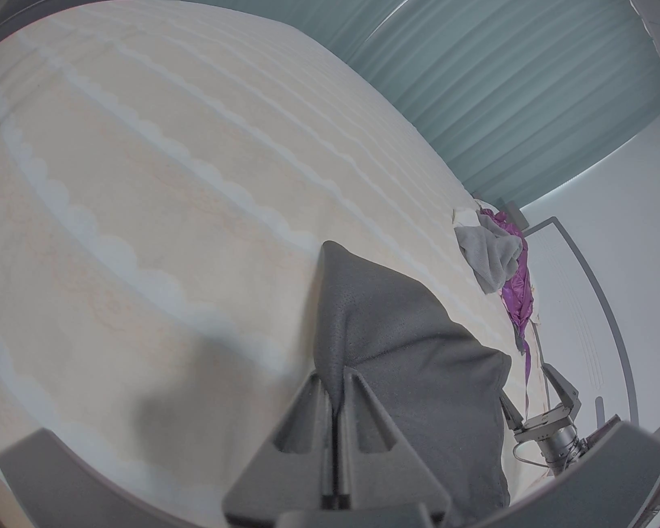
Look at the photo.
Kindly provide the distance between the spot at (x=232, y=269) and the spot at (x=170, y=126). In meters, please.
Around 0.122 m

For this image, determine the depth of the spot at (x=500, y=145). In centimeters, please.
Around 109.0 cm

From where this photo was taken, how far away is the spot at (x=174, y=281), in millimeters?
Around 86 mm

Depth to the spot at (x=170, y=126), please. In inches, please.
Around 4.5 in

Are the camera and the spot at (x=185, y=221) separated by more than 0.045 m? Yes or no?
Yes

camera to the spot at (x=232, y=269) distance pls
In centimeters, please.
Around 10.7 cm

